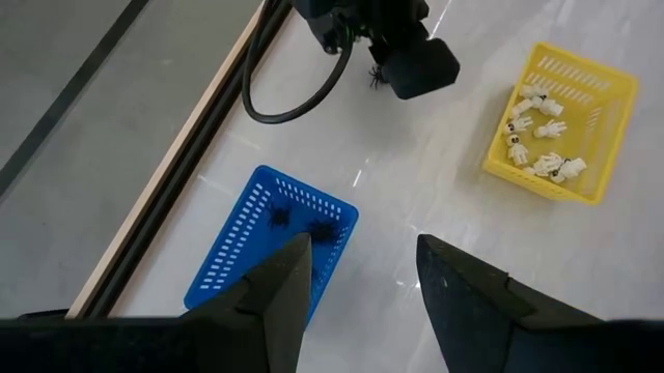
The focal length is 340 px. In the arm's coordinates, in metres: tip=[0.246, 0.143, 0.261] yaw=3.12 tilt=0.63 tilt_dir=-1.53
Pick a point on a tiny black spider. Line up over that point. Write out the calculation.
Tiny black spider: pixel (324, 232)
Where the gripper would land: (358, 275)
Gap right in the picture ≈ -0.037 m
Gap up in the picture ≈ 0.045 m
Picture right, in the arm's axes = (cos(yaw), sin(yaw)) = (cos(3.12), sin(3.12)) = (-1.000, 0.022)
Picture up, in the arm's axes = (-sin(yaw), cos(yaw)) = (-0.022, -1.000)
Move = gap right × picture right + gap up × picture up = -0.037 × (-1.000, 0.022) + 0.045 × (-0.022, -1.000) = (0.036, -0.046) m
New position = tip + move = (0.246, 0.143) + (0.036, -0.046) = (0.282, 0.097) m
Distance to move = √(0.036² + (-0.046)²) = 0.058 m
Already lined up (within 0.02 m)? 0.058 ≥ 0.02, so no
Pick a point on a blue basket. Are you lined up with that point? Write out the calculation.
Blue basket: pixel (247, 241)
Where the gripper would land: (358, 275)
Gap right in the picture ≈ -0.121 m
Gap up in the picture ≈ 0.036 m
Picture right, in the arm's axes = (cos(yaw), sin(yaw)) = (cos(3.12), sin(3.12)) = (-1.000, 0.022)
Picture up, in the arm's axes = (-sin(yaw), cos(yaw)) = (-0.022, -1.000)
Move = gap right × picture right + gap up × picture up = -0.121 × (-1.000, 0.022) + 0.036 × (-0.022, -1.000) = (0.120, -0.039) m
New position = tip + move = (0.246, 0.143) + (0.120, -0.039) = (0.366, 0.104) m
Distance to move = √(0.120² + (-0.039)²) = 0.126 m
Lined up (within 0.02 m)? 0.126 ≥ 0.02, so no
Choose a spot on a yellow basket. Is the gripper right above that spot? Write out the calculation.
Yellow basket: pixel (591, 88)
Where the gripper would land: (358, 275)
Gap right in the picture ≈ 0.266 m
Gap up in the picture ≈ 0.199 m
Picture right, in the arm's axes = (cos(yaw), sin(yaw)) = (cos(3.12), sin(3.12)) = (-1.000, 0.022)
Picture up, in the arm's axes = (-sin(yaw), cos(yaw)) = (-0.022, -1.000)
Move = gap right × picture right + gap up × picture up = 0.266 × (-1.000, 0.022) + 0.199 × (-0.022, -1.000) = (-0.270, -0.193) m
New position = tip + move = (0.246, 0.143) + (-0.270, -0.193) = (-0.024, -0.050) m
Distance to move = √((-0.270)² + (-0.193)²) = 0.332 m
Lined up (within 0.02 m)? 0.332 ≥ 0.02, so no
